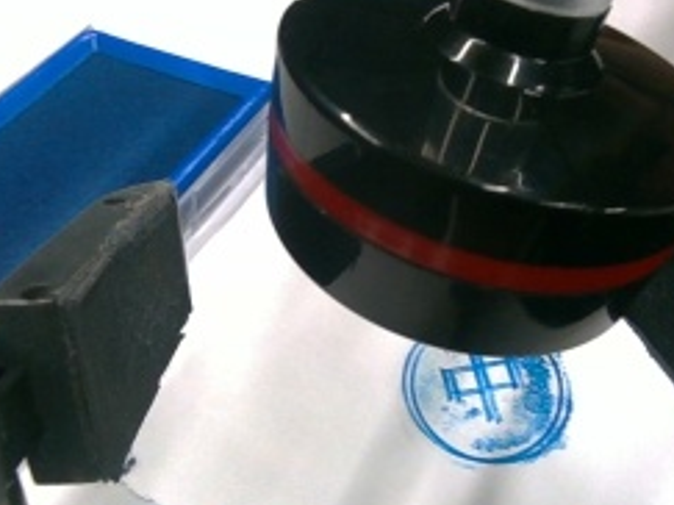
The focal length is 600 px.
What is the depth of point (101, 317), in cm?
7.5
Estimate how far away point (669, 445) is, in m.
0.14
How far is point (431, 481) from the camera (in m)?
0.14
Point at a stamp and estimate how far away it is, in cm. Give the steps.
Position in the image: (486, 403)
Endpoints: (406, 400), (569, 413)
Apparent size = √((569 − 406)² + (413 − 400)²) = 164 px
Physical size ≈ 3.9 cm
Distance = focal length × physical size ÷ apparent size = 600 × 3.9 ÷ 164 = 14.3 cm
